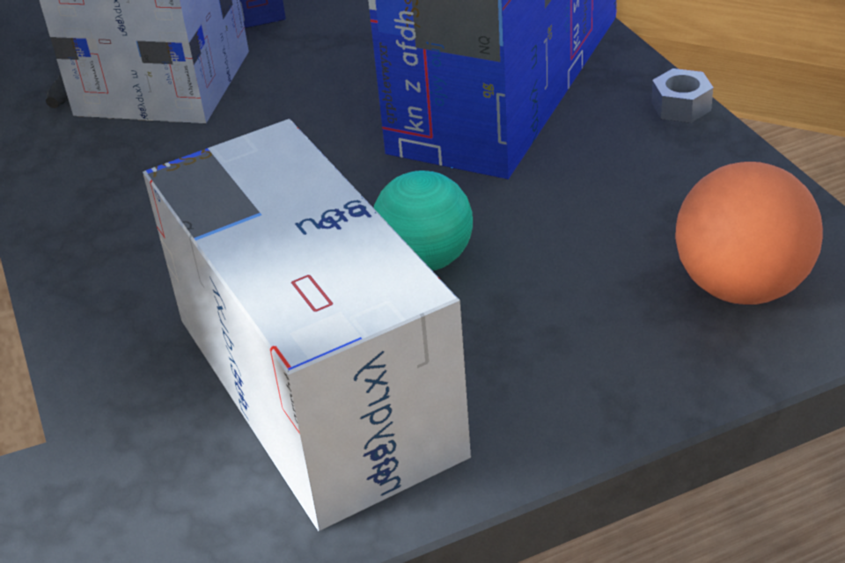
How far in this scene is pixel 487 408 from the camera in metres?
0.484

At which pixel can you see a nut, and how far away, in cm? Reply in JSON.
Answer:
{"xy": [681, 95], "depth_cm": 61.4}

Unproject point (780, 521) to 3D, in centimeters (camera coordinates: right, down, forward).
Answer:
(43.5, 29.2, 155.0)

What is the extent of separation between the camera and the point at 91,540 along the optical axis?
449mm

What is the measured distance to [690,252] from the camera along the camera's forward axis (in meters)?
0.498

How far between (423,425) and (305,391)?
0.056 meters

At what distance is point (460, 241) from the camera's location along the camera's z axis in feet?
1.738

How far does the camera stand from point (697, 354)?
1.635 feet

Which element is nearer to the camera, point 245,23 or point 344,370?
point 344,370

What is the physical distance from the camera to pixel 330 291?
1.386 ft

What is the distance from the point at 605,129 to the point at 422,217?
14.3cm

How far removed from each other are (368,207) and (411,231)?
0.066m

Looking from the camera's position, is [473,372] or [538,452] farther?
[473,372]

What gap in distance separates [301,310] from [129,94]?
10.86 inches

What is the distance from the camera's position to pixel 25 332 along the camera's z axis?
53.7 cm

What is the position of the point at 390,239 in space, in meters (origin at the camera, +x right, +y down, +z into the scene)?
(-0.011, -0.014, 0.441)

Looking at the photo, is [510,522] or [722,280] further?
[722,280]

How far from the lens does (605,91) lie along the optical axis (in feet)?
2.123
